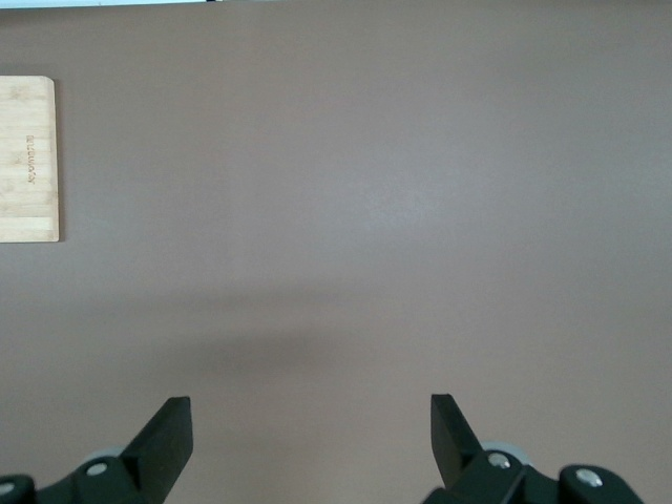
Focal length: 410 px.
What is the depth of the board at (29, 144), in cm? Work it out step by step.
True size ≈ 23.9 cm
Endpoints: (29, 76), (29, 242)
Size in the image = 242 − 76 = 166 px
Depth = focal length × true size / size in the image = 410 × 23.9 / 166 = 59.0 cm
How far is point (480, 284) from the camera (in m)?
0.609
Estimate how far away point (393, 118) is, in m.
0.599
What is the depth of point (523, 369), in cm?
61.5
